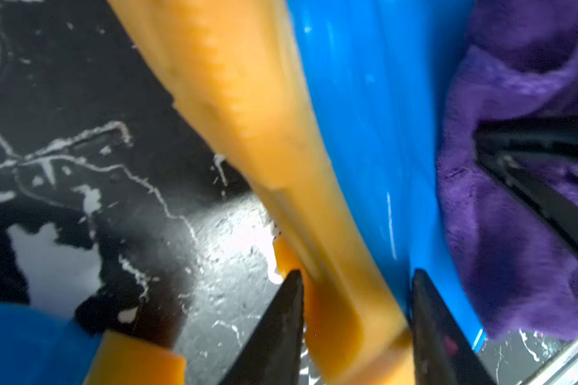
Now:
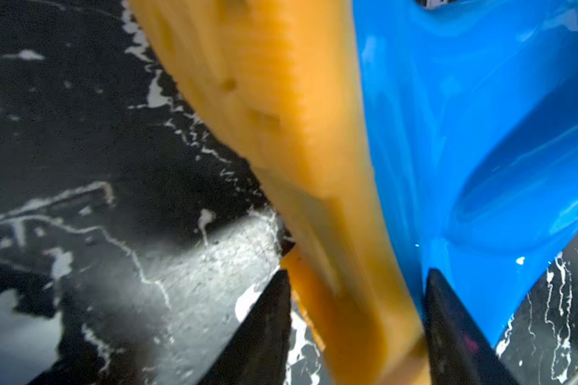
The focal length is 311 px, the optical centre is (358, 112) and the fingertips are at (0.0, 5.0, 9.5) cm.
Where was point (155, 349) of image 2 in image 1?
[188, 278]
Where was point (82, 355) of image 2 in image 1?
[122, 282]
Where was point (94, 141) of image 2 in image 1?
[104, 82]
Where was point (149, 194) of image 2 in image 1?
[163, 134]
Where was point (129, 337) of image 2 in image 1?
[162, 267]
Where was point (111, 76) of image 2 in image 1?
[111, 15]
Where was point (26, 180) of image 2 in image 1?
[46, 121]
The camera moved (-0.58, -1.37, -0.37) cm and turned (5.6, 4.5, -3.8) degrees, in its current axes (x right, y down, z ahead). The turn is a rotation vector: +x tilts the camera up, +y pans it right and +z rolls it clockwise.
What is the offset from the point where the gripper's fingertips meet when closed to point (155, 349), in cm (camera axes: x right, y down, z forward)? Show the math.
Match in image 1: (188, 278)
Lens distortion: small, but non-square pixels can throw off triangulation
Depth by eye ≈ 11.2 cm
Right of the camera ≈ -7.3 cm
Down from the camera ≈ 8.1 cm
From the fingertips = (right, down, depth) − fingertips = (-7.3, 8.1, 11.2) − (0.0, 5.0, 9.5) = (-7.3, 3.1, 1.7) cm
If I closed now, would that point be between the fingertips? no
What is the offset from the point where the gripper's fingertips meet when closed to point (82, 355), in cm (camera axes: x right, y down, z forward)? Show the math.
Match in image 1: (122, 282)
Lens distortion: small
With the camera's turn undone = (122, 282) rotated by (-5.6, -4.5, 3.8) degrees = (51, 318)
Shift in y = 318 − 355 = -37 px
Pixels from centre = 318 − 112 = 206 px
Depth = (focal length × move down − pixels from centre × move ahead) / shift = (311 × (-1.37) − 206 × (-0.37)) / (-37) = (-426.07 − (-76.22)) / (-37) = -349.85 / (-37) = 9.5 cm
Right of the camera ≈ -8.4 cm
Down from the camera ≈ 7.0 cm
From the fingertips = (right, down, depth) − fingertips = (-8.4, 7.0, 9.5) − (0.0, 5.0, 9.5) = (-8.4, 2.0, 0.0) cm
If I closed now, would that point be between the fingertips? no
